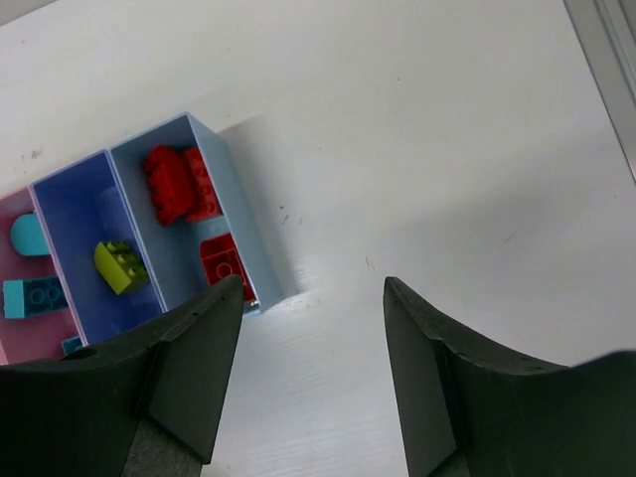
**Question:** Suppose someone pokes the yellow-green lego near [120, 267] so it slides right in the picture; does it go toward the centre or away from the centre of the frame?
**Answer:** toward the centre

**Question:** Would the horizontal pixel coordinate of the centre be smaller than that of the narrow pink bin near [30, 338]?
**Answer:** no

